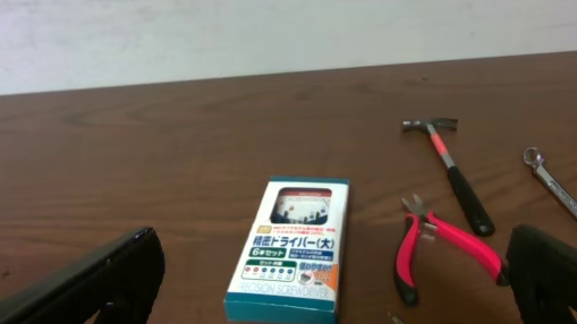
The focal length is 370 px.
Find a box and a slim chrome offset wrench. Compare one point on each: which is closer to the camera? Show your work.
Box: at (283, 282), depth ≈ 25.5 cm
Slim chrome offset wrench: at (533, 159), depth ≈ 39.0 cm
Depths: 25.5 < 39.0
Closer: box
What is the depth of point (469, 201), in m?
0.327
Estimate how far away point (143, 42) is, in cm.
56.5
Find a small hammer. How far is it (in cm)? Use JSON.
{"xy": [481, 223], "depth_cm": 30.5}
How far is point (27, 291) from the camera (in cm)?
6.2
